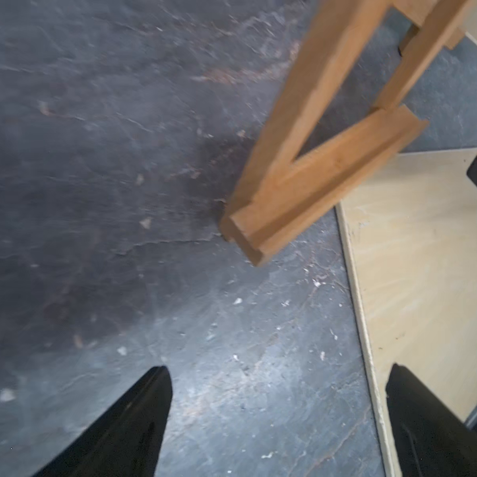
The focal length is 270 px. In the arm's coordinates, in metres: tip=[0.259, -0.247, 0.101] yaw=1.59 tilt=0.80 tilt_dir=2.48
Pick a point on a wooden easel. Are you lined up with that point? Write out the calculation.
Wooden easel: pixel (289, 189)
Going straight down, the gripper lands at: (201, 333)
Error right in the picture: about 0.034 m
Error up in the picture: about 0.079 m
Picture right, in the arm's axes = (cos(yaw), sin(yaw)) = (cos(1.59), sin(1.59)) = (-0.019, 1.000)
Picture up, in the arm's axes = (-sin(yaw), cos(yaw)) = (-1.000, -0.019)
Move = error right * picture right + error up * picture up = 0.034 * (-0.019, 1.000) + 0.079 * (-1.000, -0.019) = (-0.080, 0.032) m
Goal = tip + move = (0.259, -0.247) + (-0.080, 0.032) = (0.179, -0.215) m
Distance to move = sqrt((-0.080)^2 + 0.032^2) = 0.086 m
Lined up (within 0.02 m)? 0.086 >= 0.02, so no
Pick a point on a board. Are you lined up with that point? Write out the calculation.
Board: pixel (443, 285)
Going straight down, the gripper lands at: (201, 333)
Error right in the picture: about 0.278 m
Error up in the picture: about 0.017 m
Picture right, in the arm's axes = (cos(yaw), sin(yaw)) = (cos(1.59), sin(1.59)) = (-0.019, 1.000)
Picture up, in the arm's axes = (-sin(yaw), cos(yaw)) = (-1.000, -0.019)
Move = error right * picture right + error up * picture up = 0.278 * (-0.019, 1.000) + 0.017 * (-1.000, -0.019) = (-0.022, 0.278) m
Goal = tip + move = (0.259, -0.247) + (-0.022, 0.278) = (0.237, 0.031) m
Distance to move = sqrt((-0.022)^2 + 0.278^2) = 0.279 m
Lined up (within 0.02 m)? 0.279 >= 0.02, so no
